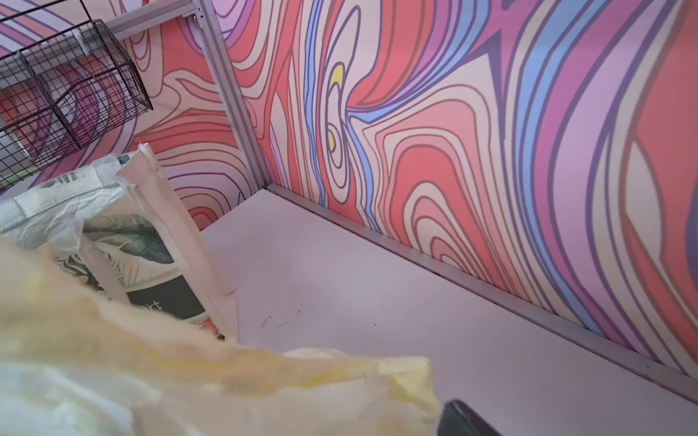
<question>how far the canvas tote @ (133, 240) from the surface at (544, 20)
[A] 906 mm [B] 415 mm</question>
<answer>B</answer>
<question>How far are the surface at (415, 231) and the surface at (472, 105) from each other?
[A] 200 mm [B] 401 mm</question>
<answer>A</answer>
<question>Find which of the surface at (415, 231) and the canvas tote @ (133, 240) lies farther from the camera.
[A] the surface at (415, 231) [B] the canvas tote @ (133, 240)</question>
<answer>A</answer>
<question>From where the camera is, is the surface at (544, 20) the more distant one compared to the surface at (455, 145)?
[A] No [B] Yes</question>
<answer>A</answer>
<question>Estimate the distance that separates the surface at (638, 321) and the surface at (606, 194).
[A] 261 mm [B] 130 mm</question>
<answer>B</answer>
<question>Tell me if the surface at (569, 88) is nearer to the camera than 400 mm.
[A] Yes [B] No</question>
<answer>A</answer>
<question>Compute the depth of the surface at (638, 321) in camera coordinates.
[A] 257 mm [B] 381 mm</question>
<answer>B</answer>
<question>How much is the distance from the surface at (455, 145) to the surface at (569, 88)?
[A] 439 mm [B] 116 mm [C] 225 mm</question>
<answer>B</answer>
